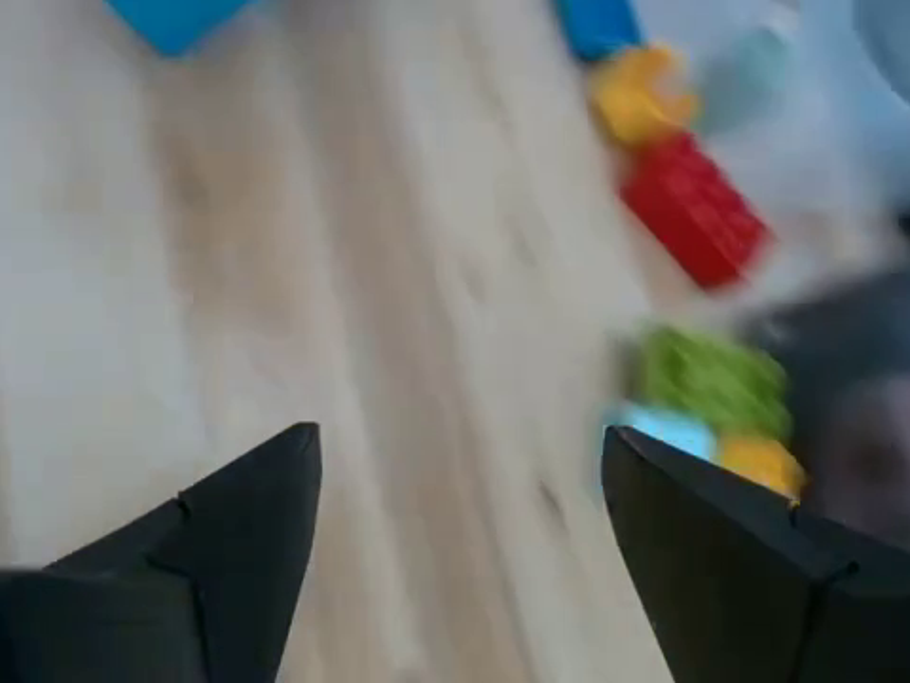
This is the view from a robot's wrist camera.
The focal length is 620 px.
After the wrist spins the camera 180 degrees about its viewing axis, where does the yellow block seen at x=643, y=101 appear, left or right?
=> left
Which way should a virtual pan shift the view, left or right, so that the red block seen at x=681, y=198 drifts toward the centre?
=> right
